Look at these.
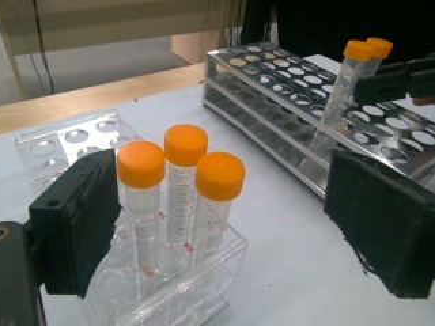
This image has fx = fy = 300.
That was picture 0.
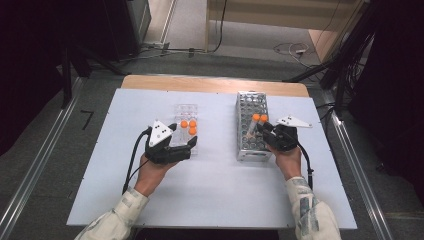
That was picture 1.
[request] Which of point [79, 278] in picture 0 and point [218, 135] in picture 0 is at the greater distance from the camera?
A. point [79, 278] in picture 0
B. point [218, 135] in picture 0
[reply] B
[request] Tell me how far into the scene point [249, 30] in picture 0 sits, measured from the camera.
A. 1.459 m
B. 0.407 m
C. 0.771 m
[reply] A
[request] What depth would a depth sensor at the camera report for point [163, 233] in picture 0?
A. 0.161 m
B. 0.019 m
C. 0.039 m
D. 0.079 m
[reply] A
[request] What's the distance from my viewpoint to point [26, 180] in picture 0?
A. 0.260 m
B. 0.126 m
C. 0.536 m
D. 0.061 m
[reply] A
